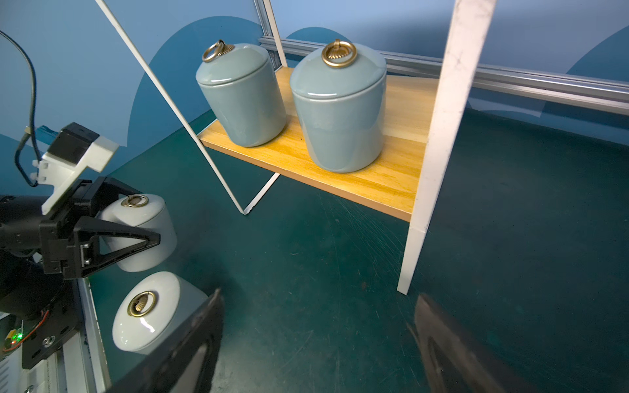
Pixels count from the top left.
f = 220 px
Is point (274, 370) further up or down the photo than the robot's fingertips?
Down.
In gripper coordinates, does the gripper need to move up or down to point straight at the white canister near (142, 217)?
Down.
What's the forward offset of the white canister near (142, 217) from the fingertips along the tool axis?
6.4 inches.
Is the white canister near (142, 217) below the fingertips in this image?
No.
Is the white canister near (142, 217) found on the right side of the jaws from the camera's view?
No.
